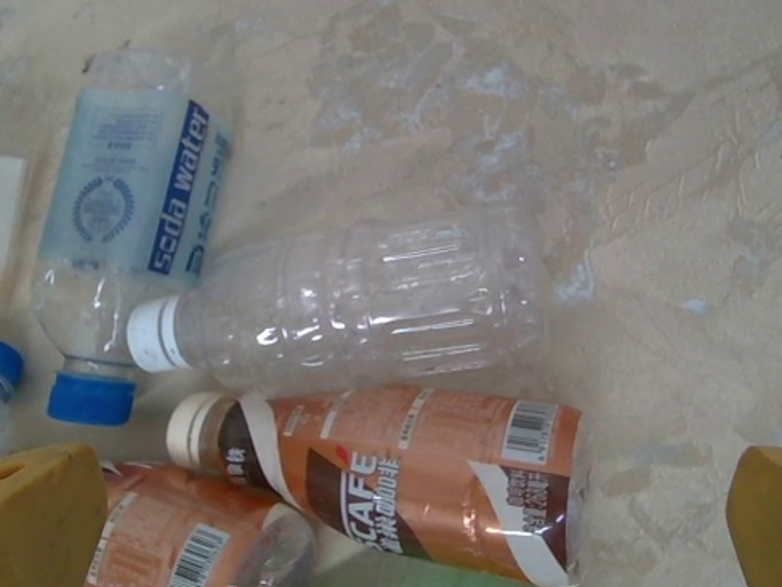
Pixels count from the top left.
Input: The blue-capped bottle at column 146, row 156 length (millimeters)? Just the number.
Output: 161
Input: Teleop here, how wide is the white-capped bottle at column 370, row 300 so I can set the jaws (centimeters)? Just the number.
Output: 5.5
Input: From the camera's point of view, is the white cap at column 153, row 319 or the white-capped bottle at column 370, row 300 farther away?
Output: white cap
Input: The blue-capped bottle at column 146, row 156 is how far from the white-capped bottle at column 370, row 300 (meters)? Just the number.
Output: 0.120
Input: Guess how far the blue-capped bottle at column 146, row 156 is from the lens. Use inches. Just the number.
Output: 10.3
